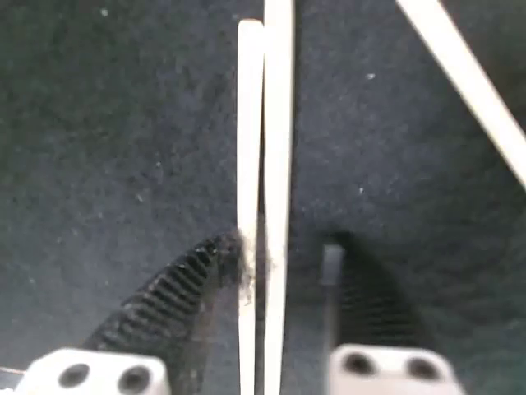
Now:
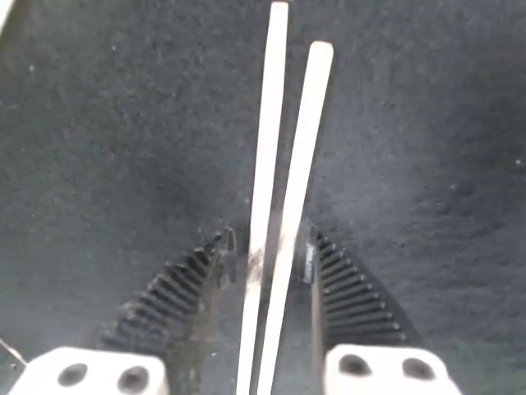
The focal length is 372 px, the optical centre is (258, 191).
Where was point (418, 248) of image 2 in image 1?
[295, 274]
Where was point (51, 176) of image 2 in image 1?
out of view
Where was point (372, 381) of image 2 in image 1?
on the gripper
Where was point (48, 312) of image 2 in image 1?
out of view
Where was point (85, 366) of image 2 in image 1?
on the gripper
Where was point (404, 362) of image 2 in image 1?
on the gripper
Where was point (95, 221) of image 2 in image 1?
out of view
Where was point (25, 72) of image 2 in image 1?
out of view
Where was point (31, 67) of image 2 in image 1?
out of view
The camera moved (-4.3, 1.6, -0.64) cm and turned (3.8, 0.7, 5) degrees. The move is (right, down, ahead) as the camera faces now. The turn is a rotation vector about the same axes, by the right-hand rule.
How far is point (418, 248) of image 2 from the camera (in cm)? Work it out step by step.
In image 1: (295, 274)
Lens distortion: small
Without the rotation = (295, 274) rotated by (-3.8, -0.7, -5) degrees = (299, 297)
Shift in x = 299 − 418 = -119 px
Pixels from centre = 299 − 258 = 41 px
Depth = (focal length × move right − pixels from centre × move ahead) ÷ shift = (372 × (-4.3) − 41 × (-0.64)) ÷ (-119) = (-1599.6 − (-26.24)) ÷ (-119) = -1573.36 ÷ (-119) = 13.2 cm
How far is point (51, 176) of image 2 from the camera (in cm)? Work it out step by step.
In image 1: out of view, so can't triangulate
Depth by eye ≈ 13.0 cm
